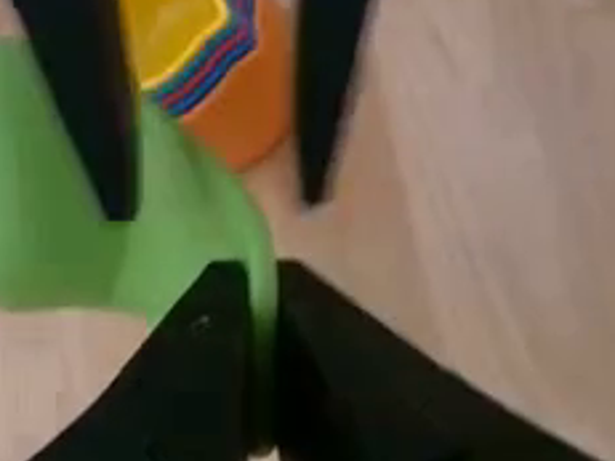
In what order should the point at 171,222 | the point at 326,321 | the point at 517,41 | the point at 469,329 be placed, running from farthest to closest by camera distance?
the point at 517,41, the point at 469,329, the point at 171,222, the point at 326,321

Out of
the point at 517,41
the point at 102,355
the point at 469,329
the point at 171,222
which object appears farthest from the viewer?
the point at 102,355

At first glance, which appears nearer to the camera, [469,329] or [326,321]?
[326,321]

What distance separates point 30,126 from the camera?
14.2cm

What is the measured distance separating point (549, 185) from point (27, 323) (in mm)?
214

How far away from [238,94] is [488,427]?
0.781 feet

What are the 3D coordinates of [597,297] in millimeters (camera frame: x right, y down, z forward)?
(82, 18, 263)

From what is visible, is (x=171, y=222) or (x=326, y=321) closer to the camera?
(x=326, y=321)

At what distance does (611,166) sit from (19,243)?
0.192m

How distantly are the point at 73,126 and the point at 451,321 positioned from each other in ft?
0.607

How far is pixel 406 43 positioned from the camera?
320mm

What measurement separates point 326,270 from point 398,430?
0.238 metres

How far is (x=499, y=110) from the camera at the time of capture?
296 millimetres

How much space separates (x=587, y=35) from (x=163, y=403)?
0.256m

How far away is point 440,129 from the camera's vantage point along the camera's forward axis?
303mm

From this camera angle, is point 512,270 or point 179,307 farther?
point 512,270

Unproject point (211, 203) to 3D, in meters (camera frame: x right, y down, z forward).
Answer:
(-0.015, -0.004, 0.134)

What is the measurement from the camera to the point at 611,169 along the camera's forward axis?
0.273 meters

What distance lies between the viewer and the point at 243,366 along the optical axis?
0.077 meters

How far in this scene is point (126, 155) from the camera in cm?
12.0

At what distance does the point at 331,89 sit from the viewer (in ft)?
0.374

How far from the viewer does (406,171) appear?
0.995 feet

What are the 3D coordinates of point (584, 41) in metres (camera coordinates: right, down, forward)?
(0.089, -0.062, 0.290)
